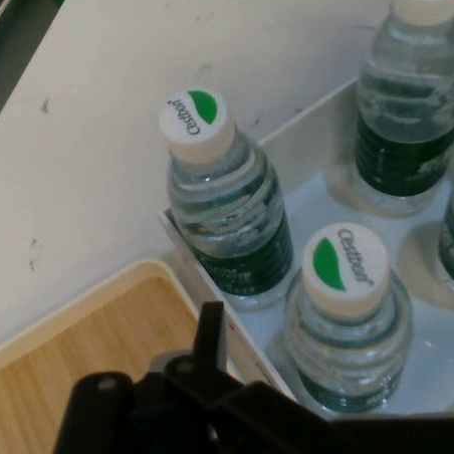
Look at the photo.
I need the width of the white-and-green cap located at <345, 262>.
0.03 metres

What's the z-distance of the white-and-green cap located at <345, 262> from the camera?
0.22 metres

